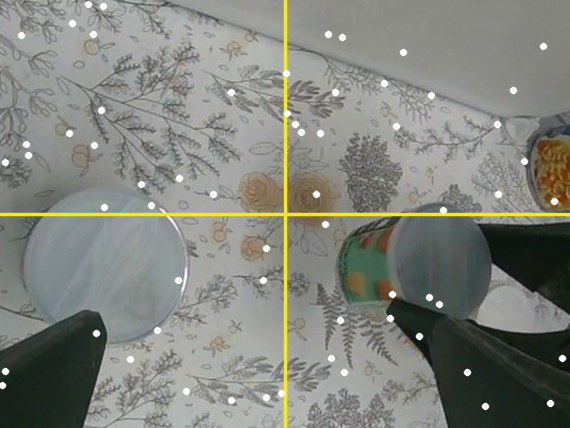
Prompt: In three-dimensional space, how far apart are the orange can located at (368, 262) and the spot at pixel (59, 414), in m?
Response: 0.216 m.

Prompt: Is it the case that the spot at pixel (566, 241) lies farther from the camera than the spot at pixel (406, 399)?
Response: Nope.

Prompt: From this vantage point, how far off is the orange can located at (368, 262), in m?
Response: 0.310 m.

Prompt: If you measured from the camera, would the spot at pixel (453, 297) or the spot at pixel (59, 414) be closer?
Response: The spot at pixel (59, 414).

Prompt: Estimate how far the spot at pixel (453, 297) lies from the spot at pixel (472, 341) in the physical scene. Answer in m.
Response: 0.189 m.

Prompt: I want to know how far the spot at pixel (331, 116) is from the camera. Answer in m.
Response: 0.417 m.

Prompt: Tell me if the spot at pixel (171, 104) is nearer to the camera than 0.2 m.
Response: Nope.

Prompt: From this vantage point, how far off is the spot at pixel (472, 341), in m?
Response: 0.124 m.

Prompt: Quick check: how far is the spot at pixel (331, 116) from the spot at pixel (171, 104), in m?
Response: 0.123 m.

